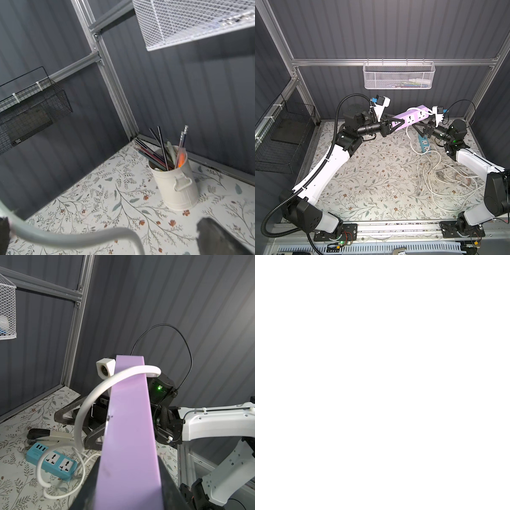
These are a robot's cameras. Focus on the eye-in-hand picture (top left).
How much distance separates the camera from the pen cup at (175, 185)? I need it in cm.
About 45.0 centimetres.
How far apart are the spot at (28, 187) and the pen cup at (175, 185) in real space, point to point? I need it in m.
About 0.564 metres.
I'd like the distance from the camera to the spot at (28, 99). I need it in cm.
About 66.3 centimetres.
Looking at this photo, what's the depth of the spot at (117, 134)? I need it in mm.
About 897 millimetres.
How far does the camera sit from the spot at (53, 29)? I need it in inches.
About 26.8 inches.
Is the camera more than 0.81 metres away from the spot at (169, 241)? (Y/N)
N.
